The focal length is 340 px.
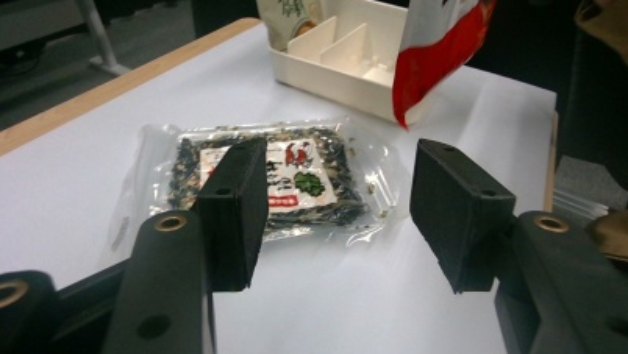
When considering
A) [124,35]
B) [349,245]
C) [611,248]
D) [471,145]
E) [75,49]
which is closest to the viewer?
[349,245]

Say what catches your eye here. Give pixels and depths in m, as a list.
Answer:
- packet (302, 170): 0.336 m

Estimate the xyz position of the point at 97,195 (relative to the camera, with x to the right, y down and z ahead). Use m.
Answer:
(-0.204, 0.018, 0.321)

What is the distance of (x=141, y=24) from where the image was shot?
2.202m

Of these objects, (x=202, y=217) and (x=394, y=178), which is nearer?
(x=202, y=217)

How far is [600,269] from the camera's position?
60 mm

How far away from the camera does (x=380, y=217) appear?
0.995 ft

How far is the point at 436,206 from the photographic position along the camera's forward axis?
94 millimetres

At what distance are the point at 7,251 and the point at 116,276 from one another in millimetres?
291

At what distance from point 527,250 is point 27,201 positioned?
390 mm

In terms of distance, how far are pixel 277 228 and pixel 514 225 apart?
22.5 cm

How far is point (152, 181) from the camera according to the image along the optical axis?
12.59 inches

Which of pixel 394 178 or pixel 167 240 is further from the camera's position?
pixel 394 178

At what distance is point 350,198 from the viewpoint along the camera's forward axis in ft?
1.027

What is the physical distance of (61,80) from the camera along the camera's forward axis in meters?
1.667

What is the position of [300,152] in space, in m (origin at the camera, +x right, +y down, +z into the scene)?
(-0.014, -0.026, 0.356)

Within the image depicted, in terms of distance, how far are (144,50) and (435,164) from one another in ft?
7.295

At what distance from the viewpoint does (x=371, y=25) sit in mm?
492
